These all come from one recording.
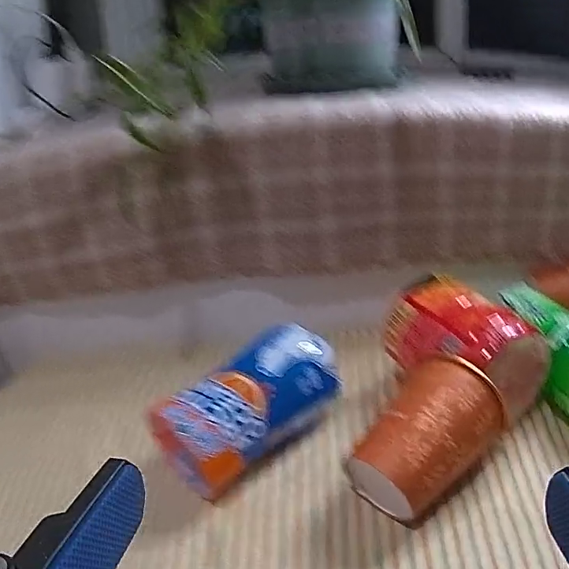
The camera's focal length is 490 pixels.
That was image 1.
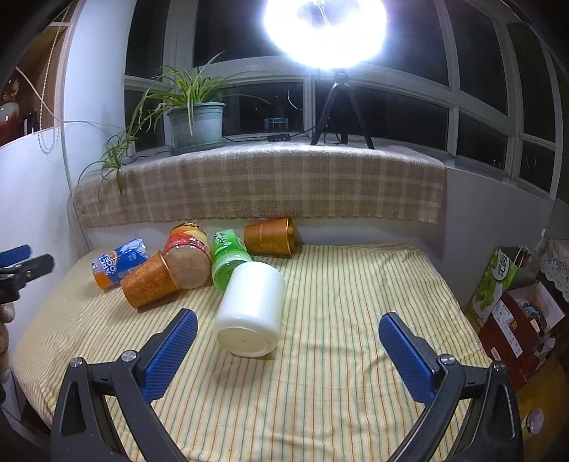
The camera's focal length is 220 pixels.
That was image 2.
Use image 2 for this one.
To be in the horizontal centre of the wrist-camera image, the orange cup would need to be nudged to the right.
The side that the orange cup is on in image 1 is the right.
